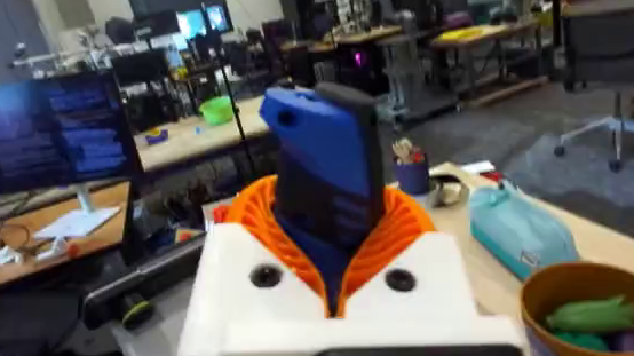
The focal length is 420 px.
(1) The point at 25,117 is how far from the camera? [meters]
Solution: 1.127 meters.
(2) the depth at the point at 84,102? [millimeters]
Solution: 1125 millimeters.
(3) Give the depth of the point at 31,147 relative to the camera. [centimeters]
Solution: 115.5 centimeters.
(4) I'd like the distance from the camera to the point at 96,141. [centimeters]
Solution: 116.1 centimeters.
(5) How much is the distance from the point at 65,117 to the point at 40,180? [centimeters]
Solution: 20.5 centimeters.
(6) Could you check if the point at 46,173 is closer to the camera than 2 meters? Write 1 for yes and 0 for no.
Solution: 1
